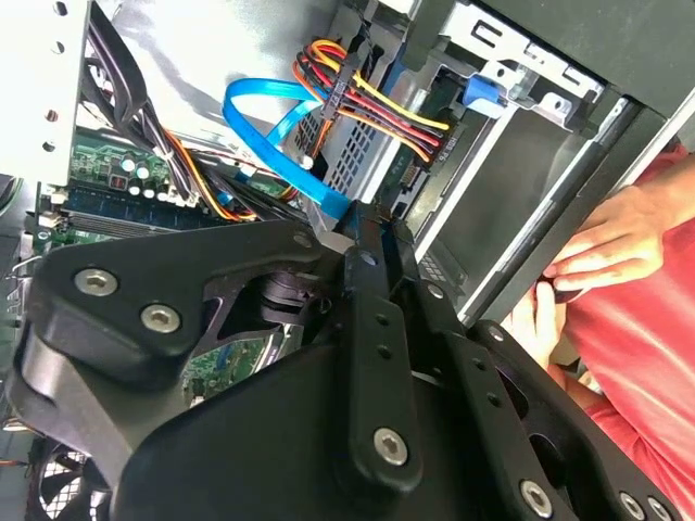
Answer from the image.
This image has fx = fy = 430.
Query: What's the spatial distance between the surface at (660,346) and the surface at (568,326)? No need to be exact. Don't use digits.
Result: Fourteen centimetres.
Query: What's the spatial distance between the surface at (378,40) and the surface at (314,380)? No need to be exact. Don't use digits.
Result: Twenty centimetres.
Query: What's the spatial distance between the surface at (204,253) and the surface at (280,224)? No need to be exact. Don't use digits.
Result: Three centimetres.
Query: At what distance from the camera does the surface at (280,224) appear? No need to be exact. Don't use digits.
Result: Eleven centimetres.
